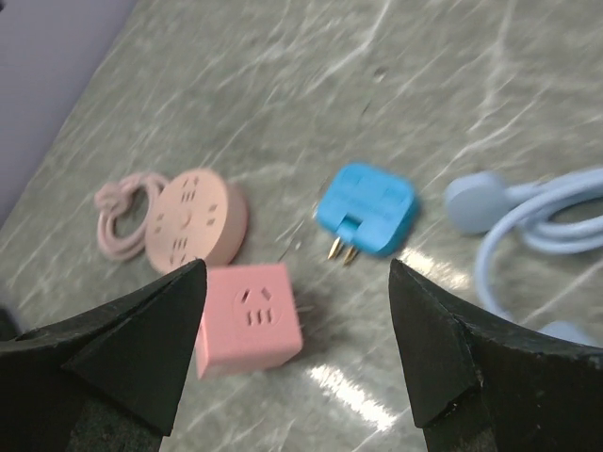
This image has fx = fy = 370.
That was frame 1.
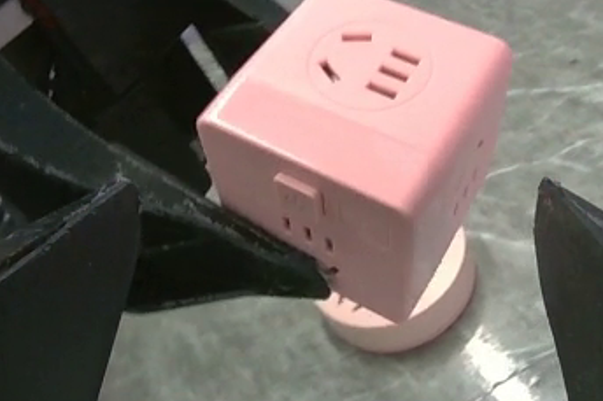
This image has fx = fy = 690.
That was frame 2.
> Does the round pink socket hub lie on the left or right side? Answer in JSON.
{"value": "right"}
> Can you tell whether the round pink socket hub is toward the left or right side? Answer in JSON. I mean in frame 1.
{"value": "left"}
